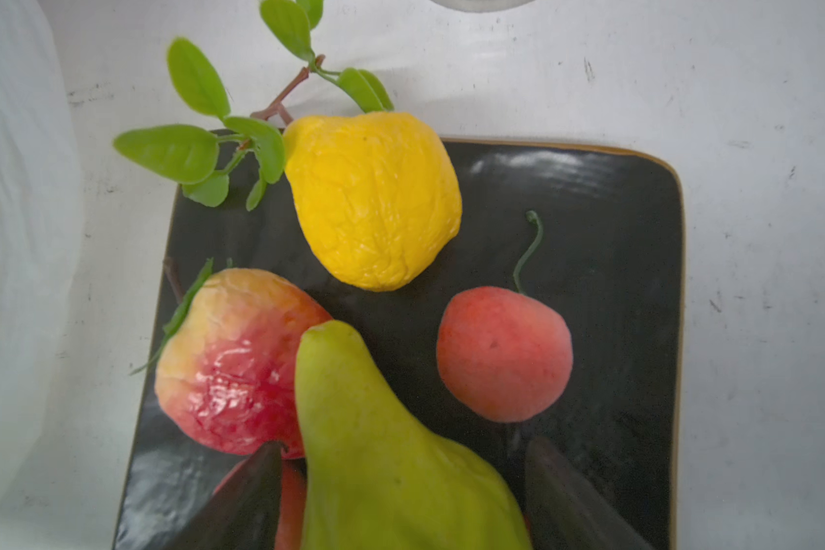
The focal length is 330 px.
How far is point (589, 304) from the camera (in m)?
0.120
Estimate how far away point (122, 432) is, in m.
0.158
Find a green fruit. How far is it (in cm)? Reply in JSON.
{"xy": [403, 491], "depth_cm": 7.2}
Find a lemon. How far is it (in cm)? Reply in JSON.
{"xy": [370, 169], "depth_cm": 9.7}
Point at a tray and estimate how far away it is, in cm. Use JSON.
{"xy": [605, 265], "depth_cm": 12.1}
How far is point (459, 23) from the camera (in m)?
0.165
